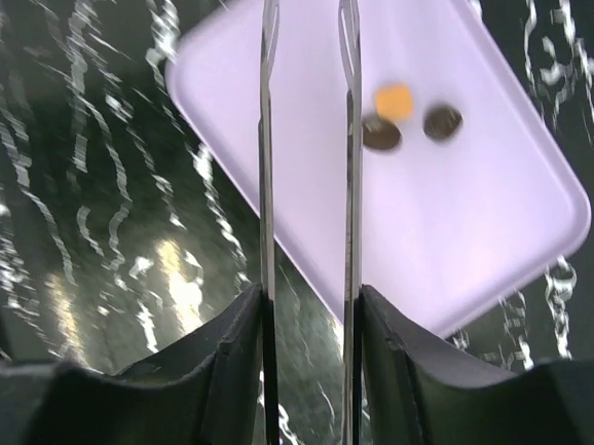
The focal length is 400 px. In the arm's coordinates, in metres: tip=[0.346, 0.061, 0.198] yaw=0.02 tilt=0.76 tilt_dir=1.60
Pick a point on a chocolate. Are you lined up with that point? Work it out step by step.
Chocolate: at (382, 135)
Going straight down, the gripper lands at: (315, 239)
Gap right in the picture: about 0.052 m
Gap up in the picture: about 0.082 m
Picture right, in the arm's axes = (cos(yaw), sin(yaw)) = (cos(0.02), sin(0.02)) = (1.000, 0.020)
Picture up, in the arm's axes = (-sin(yaw), cos(yaw)) = (-0.020, 1.000)
Move = gap right * picture right + gap up * picture up = 0.052 * (1.000, 0.020) + 0.082 * (-0.020, 1.000) = (0.050, 0.083) m
Goal = tip + move = (0.346, 0.061) + (0.050, 0.083) = (0.396, 0.144) m
Distance to move = sqrt(0.050^2 + 0.083^2) = 0.097 m
Lined up (within 0.02 m)? 0.097 >= 0.02, so no
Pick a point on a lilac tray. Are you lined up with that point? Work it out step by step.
Lilac tray: at (476, 237)
Going straight down, the gripper lands at: (315, 239)
Gap right in the picture: about 0.133 m
Gap up in the picture: about 0.000 m
Picture right, in the arm's axes = (cos(yaw), sin(yaw)) = (cos(0.02), sin(0.02)) = (1.000, 0.020)
Picture up, in the arm's axes = (-sin(yaw), cos(yaw)) = (-0.020, 1.000)
Move = gap right * picture right + gap up * picture up = 0.133 * (1.000, 0.020) + 0.000 * (-0.020, 1.000) = (0.133, 0.003) m
Goal = tip + move = (0.346, 0.061) + (0.133, 0.003) = (0.479, 0.064) m
Distance to move = sqrt(0.133^2 + 0.003^2) = 0.133 m
Lined up (within 0.02 m)? 0.133 >= 0.02, so no
